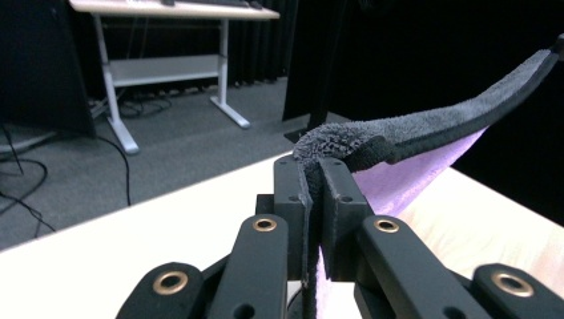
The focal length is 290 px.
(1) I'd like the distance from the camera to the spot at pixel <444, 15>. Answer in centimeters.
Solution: 89.7 cm.
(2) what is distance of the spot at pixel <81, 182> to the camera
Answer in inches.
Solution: 58.2 in.
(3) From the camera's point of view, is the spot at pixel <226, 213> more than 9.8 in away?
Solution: Yes.
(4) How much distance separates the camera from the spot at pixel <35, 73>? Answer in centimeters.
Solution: 134.8 cm.
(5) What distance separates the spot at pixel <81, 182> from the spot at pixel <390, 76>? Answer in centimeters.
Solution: 155.8 cm.
